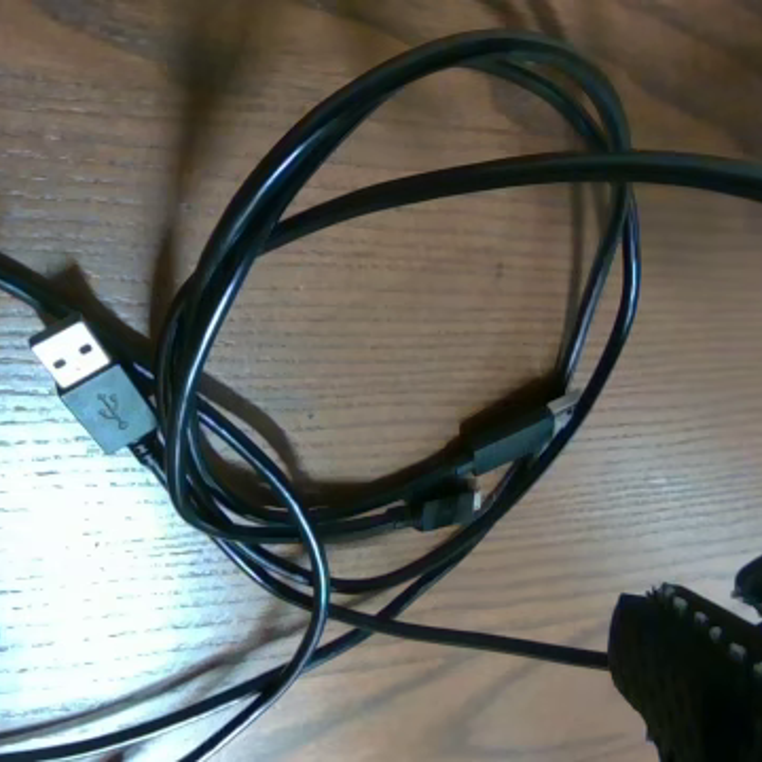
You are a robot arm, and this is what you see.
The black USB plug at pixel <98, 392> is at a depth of 148 mm.
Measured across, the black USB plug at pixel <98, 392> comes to 14 mm.
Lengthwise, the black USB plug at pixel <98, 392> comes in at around 31 mm.
